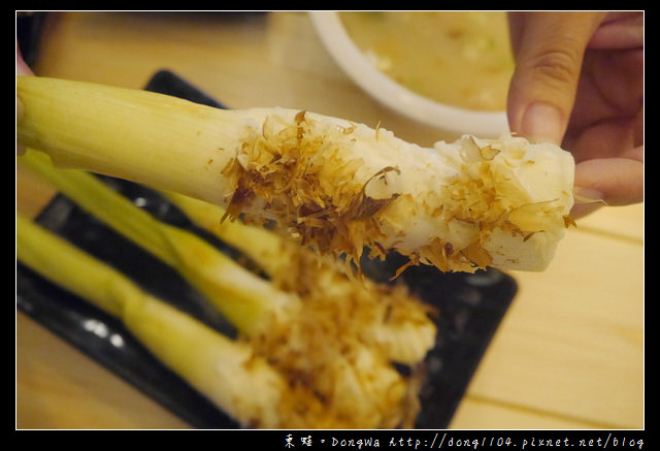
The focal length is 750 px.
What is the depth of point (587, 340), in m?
0.294
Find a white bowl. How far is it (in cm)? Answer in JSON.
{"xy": [396, 90], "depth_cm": 28.2}
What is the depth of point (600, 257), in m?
0.303
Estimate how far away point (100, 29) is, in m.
0.320
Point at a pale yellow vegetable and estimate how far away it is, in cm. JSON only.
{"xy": [318, 172], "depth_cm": 19.0}
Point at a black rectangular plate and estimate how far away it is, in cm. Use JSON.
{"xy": [173, 392], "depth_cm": 27.1}
